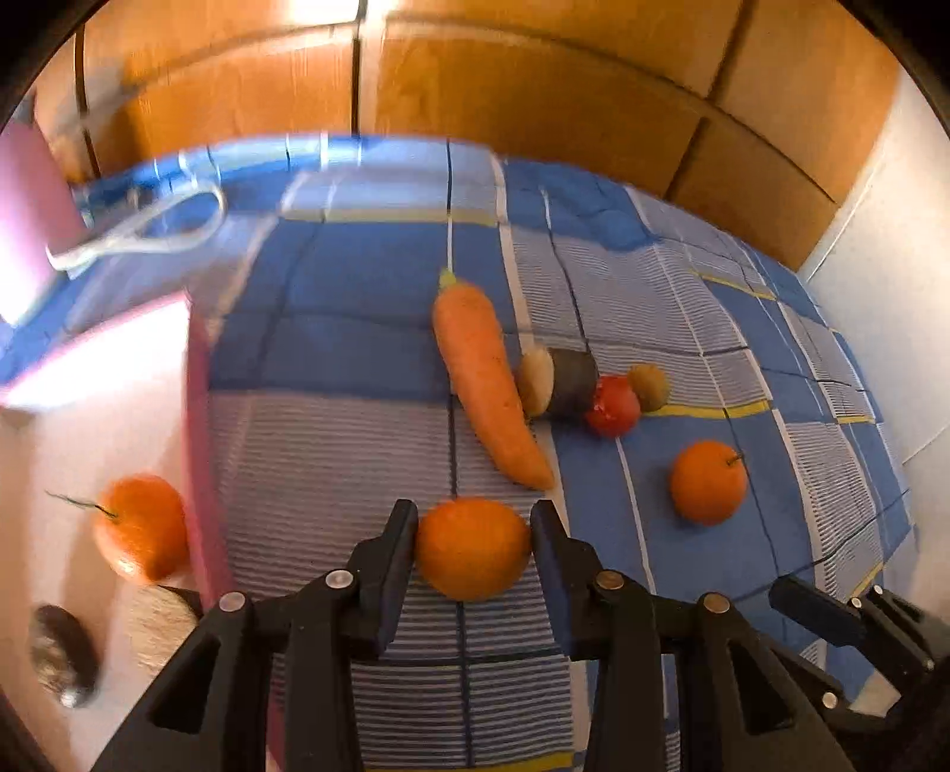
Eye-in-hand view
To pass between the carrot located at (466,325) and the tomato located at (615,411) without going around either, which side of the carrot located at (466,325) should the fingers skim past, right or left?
right
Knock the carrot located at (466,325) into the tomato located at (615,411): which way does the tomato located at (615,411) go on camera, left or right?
right
